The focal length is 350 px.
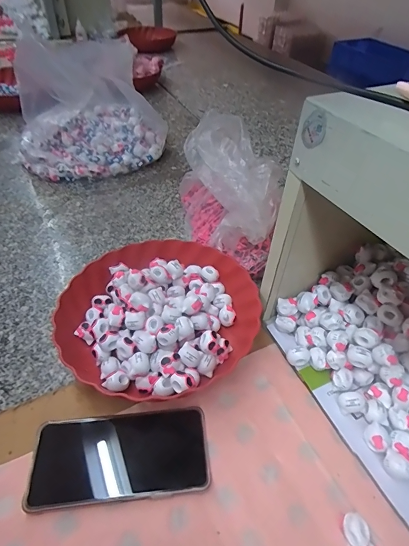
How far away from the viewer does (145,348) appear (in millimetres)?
375

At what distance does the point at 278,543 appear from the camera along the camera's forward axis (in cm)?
29.6

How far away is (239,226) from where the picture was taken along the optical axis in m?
0.459

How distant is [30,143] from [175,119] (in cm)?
39.1

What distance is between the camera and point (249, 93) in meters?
1.050

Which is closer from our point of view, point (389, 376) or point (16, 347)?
point (389, 376)

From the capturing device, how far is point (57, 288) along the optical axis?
493 millimetres

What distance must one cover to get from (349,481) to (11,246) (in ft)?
1.772

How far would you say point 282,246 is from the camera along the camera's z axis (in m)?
0.356

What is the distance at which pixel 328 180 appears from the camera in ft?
0.884

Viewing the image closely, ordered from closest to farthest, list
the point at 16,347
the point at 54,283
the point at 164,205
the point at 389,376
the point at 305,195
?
the point at 305,195
the point at 389,376
the point at 16,347
the point at 54,283
the point at 164,205

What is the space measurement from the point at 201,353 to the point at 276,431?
0.112 m

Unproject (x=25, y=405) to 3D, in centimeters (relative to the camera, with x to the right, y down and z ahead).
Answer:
(-19.1, 14.1, 37.1)

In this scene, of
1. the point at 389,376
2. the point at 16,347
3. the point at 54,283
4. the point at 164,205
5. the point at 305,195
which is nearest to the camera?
the point at 305,195

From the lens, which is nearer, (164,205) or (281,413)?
(281,413)

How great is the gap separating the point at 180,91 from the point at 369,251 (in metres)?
0.844

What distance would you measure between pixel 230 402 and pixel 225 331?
95 millimetres

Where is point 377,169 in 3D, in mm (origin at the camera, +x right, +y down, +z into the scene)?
(116, -70, 232)

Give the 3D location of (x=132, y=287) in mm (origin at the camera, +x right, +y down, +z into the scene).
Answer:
(-92, 18, 440)

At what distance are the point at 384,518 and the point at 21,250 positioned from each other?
55.9 centimetres

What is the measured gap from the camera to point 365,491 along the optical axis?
324 mm

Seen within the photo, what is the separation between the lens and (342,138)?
0.247m

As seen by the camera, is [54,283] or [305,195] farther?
[54,283]
